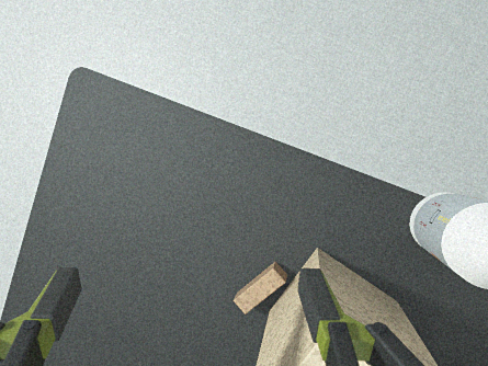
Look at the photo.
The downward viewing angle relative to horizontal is 81°.
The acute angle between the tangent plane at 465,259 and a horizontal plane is 62°.
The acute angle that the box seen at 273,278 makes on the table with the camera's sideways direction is 42°.
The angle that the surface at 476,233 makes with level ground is 62°.
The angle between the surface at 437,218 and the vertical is 0°.
